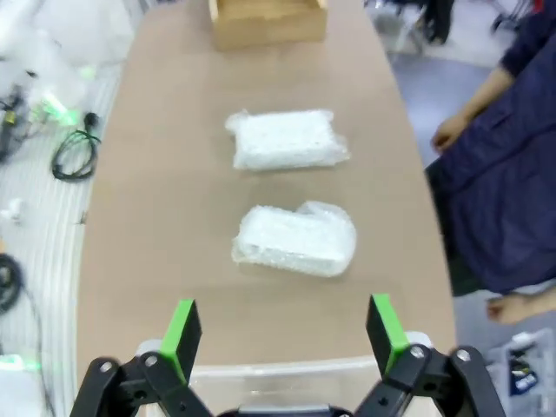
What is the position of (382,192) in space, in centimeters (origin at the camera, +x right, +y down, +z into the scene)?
(17.1, -3.7, 49.8)

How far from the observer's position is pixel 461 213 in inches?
22.52

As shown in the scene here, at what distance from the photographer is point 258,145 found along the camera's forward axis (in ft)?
1.538

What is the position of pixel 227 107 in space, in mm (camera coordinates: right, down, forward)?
(-95, -201, 564)

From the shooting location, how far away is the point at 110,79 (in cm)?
78.7

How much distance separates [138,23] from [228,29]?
1574 millimetres

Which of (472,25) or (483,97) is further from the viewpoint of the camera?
(472,25)

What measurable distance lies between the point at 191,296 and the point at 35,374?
1.541 ft

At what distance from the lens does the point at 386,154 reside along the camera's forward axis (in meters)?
0.525

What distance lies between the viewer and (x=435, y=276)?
0.444 meters

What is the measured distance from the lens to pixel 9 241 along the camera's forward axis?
0.602m

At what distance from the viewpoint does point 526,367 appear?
1066 millimetres

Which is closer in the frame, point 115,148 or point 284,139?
point 284,139

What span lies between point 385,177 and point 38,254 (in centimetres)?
76.5

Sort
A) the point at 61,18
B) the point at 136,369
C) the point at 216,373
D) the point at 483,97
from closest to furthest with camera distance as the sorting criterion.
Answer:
1. the point at 136,369
2. the point at 216,373
3. the point at 483,97
4. the point at 61,18

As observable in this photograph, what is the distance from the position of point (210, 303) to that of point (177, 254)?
0.300 ft

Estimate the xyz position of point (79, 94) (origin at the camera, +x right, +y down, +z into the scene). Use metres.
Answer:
(-0.565, -0.344, 0.731)

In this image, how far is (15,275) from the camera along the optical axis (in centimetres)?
54.9

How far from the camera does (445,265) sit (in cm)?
45.1

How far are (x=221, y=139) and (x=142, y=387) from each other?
0.491m

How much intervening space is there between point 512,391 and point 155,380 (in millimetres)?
1678

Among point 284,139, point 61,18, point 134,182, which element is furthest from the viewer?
point 61,18

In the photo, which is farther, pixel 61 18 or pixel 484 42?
pixel 484 42
